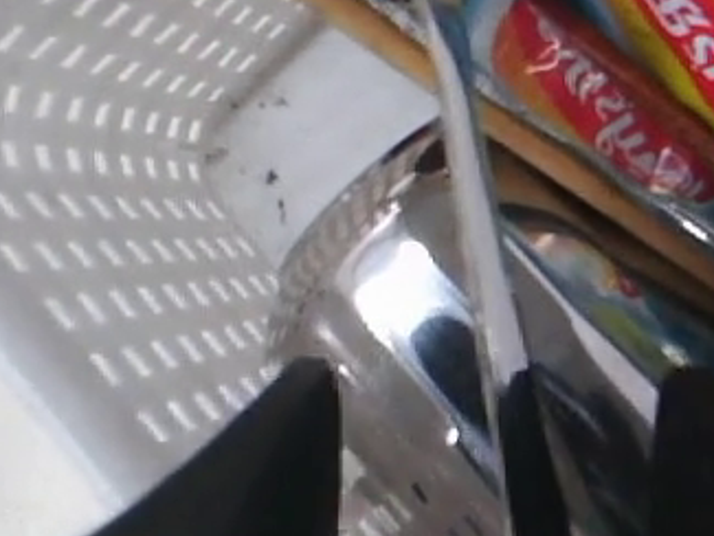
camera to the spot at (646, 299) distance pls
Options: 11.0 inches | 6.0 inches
6.0 inches
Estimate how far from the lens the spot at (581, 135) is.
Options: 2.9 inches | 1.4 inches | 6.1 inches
6.1 inches
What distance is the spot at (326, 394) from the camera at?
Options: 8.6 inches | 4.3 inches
4.3 inches
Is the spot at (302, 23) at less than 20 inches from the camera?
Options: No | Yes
Yes
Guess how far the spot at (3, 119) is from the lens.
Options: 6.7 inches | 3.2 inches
6.7 inches
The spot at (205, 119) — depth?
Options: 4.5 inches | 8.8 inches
8.8 inches
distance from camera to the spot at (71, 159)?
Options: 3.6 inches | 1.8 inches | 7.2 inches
7.2 inches
